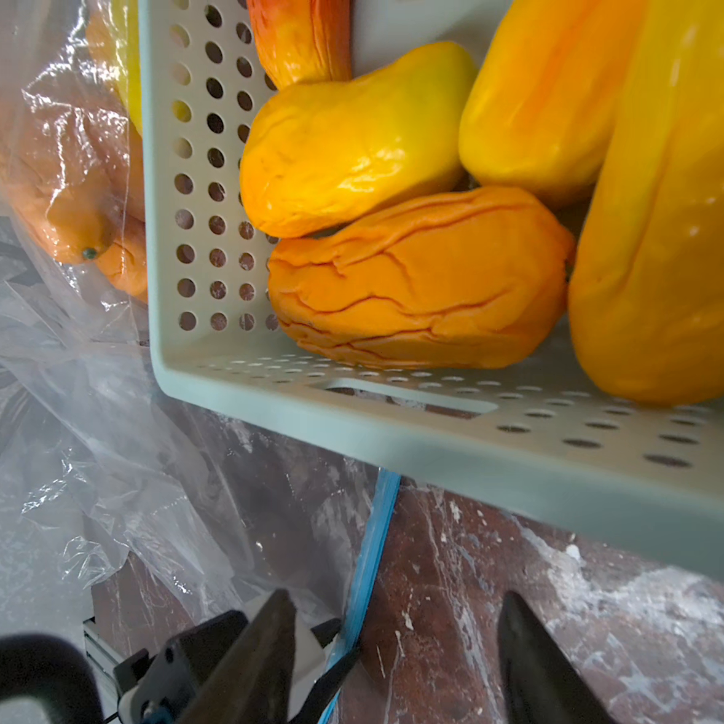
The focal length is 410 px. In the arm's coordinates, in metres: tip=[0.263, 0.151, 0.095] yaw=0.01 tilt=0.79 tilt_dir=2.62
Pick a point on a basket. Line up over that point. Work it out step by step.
Basket: pixel (517, 435)
Where the gripper would land: (543, 494)
Gap right in the image ≈ 0.020 m (measured parallel to the ground, though from here the point appears left of the landing spot)
Gap up in the image ≈ 0.038 m
Image right, in the arm's axes = (cos(yaw), sin(yaw)) = (cos(0.01), sin(0.01)) = (1.000, 0.010)
Image up, in the arm's axes = (-sin(yaw), cos(yaw)) = (-0.010, 1.000)
Move = gap right × image right + gap up × image up = 0.020 × (1.000, 0.010) + 0.038 × (-0.010, 1.000) = (0.020, 0.038) m
Target = tip + move = (0.263, 0.151) + (0.020, 0.038) = (0.283, 0.189) m
Distance to move = √(0.020² + 0.038²) = 0.043 m
Lined up before moving (within 0.02 m)? 0.043 ≥ 0.02, so no
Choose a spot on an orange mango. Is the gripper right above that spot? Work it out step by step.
Orange mango: pixel (421, 280)
Where the gripper would land: (543, 494)
Gap right in the image ≈ -0.016 m
Gap up in the image ≈ 0.073 m
Image right, in the arm's axes = (cos(yaw), sin(yaw)) = (cos(0.01), sin(0.01)) = (1.000, 0.010)
Image up, in the arm's axes = (-sin(yaw), cos(yaw)) = (-0.010, 1.000)
Move = gap right × image right + gap up × image up = -0.016 × (1.000, 0.010) + 0.073 × (-0.010, 1.000) = (-0.017, 0.073) m
Target = tip + move = (0.263, 0.151) + (-0.017, 0.073) = (0.246, 0.224) m
Distance to move = √((-0.017)² + 0.073²) = 0.075 m
Lined up (within 0.02 m)? 0.075 ≥ 0.02, so no
